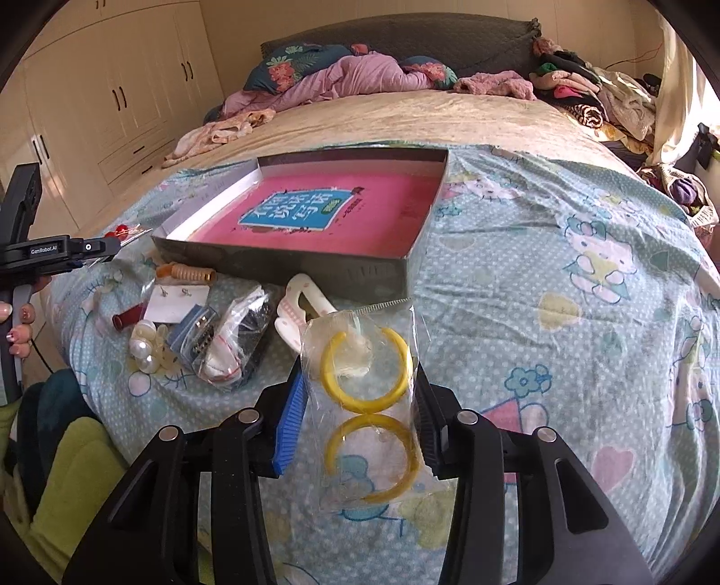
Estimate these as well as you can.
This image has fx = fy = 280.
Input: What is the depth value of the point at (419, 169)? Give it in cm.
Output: approximately 31.4 centimeters
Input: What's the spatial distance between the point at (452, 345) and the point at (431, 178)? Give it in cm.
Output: approximately 23.3 centimeters
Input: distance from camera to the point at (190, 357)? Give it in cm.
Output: approximately 16.2 centimeters
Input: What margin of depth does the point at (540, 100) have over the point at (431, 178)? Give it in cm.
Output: approximately 61.4 centimeters
